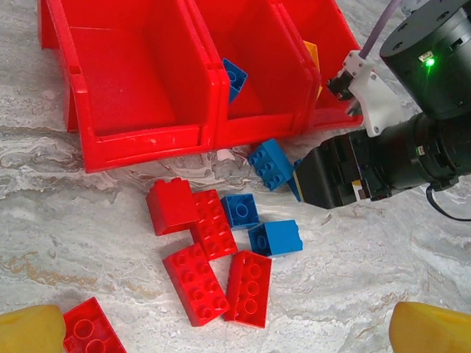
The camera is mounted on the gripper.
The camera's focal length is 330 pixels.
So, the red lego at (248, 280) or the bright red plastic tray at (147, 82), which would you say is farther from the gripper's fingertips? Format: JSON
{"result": "bright red plastic tray"}
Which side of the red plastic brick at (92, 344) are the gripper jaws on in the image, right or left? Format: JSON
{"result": "right"}
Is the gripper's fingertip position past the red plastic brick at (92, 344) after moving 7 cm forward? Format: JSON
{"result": false}
